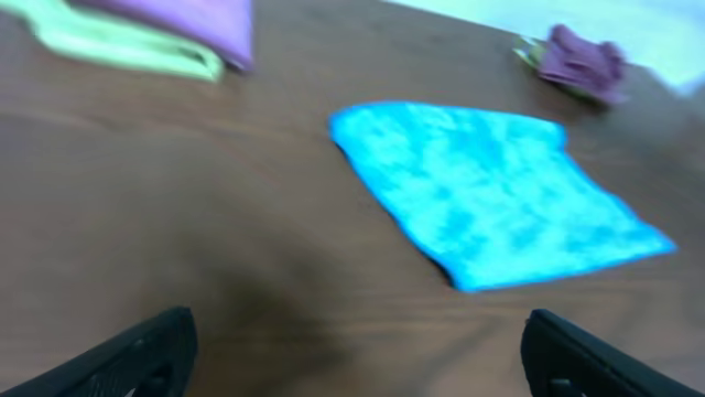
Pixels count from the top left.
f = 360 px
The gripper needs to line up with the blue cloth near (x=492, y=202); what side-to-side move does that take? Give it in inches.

About 5.3 in right, I think.

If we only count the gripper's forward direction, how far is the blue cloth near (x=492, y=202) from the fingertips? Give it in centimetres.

That'd be 24.4 cm.

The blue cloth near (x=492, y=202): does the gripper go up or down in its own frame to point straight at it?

The gripper should go down.

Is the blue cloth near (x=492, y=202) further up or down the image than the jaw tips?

The blue cloth near (x=492, y=202) is further up in the image.

